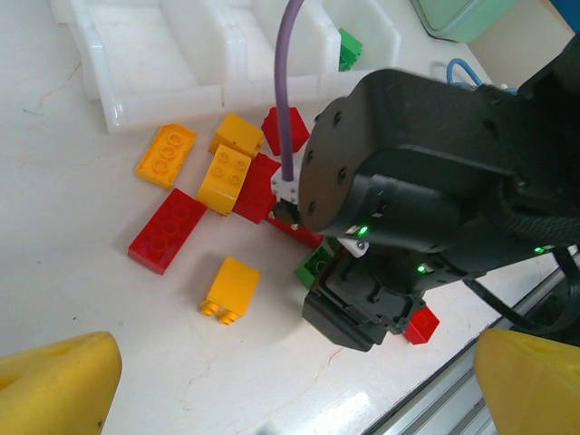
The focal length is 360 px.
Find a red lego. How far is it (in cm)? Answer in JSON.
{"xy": [159, 240], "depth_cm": 27.1}
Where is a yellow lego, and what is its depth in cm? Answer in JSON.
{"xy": [159, 167], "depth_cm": 30.9}
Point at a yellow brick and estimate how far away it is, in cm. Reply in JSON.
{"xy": [234, 285], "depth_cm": 27.3}
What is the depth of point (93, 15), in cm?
35.3
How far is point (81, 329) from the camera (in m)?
0.247
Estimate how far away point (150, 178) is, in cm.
30.2
